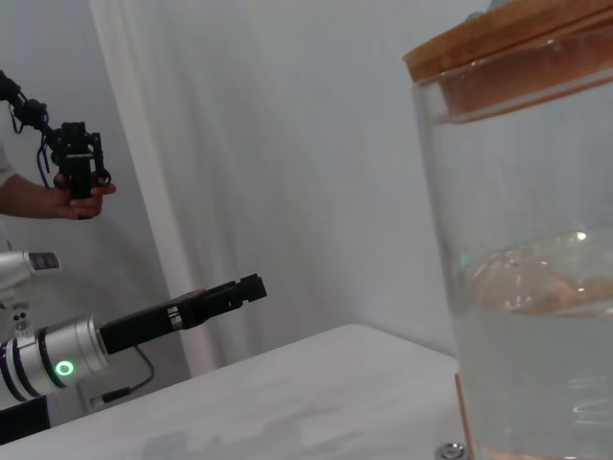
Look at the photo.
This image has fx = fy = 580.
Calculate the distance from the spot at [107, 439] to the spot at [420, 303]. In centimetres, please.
40.0 cm
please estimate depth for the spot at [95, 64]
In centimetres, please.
It's about 144.1 cm away.
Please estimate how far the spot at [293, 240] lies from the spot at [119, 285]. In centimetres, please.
~72.2 cm
